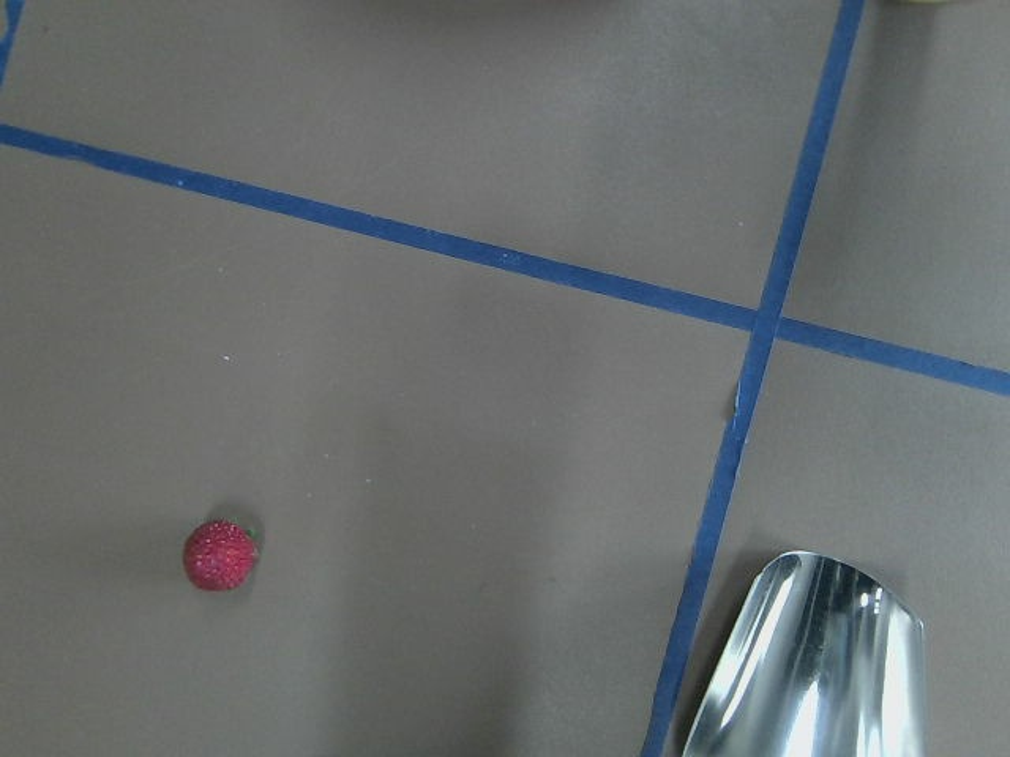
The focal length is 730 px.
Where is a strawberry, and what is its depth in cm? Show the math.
Position in the image: (218, 552)
Edge pixels: (190, 538), (246, 575)
Apparent size = √((246 - 190)² + (575 - 538)²) = 67 px
Physical size ≈ 3.0 cm
Distance from the camera = focal length × physical size / apparent size = 730 × 3.0 / 67 = 32.7 cm
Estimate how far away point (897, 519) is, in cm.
32.3
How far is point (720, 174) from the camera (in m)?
0.33
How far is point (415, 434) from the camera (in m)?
0.34
